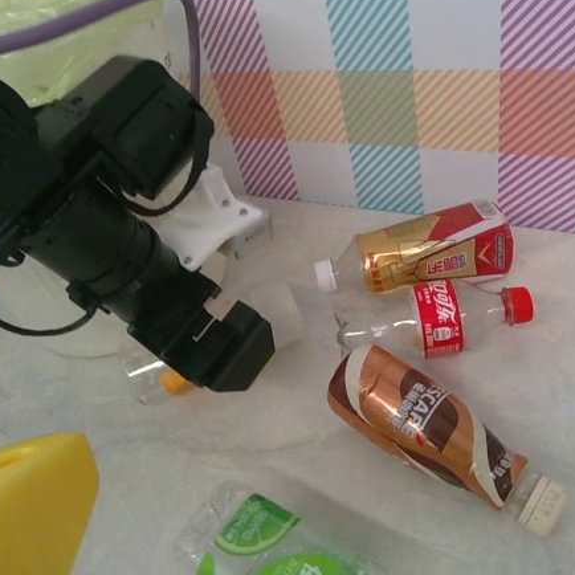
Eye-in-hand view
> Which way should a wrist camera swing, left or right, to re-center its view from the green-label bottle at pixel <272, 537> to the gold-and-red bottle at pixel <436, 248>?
right
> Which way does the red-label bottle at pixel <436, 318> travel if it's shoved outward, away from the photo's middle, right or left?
right
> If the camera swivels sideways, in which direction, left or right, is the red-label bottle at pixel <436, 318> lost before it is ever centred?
left
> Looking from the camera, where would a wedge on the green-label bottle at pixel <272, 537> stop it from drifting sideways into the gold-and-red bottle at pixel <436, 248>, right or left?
right
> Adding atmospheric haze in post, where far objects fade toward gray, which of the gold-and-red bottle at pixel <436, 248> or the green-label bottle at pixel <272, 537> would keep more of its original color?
the green-label bottle
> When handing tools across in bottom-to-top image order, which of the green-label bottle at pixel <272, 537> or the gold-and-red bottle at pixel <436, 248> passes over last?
the gold-and-red bottle
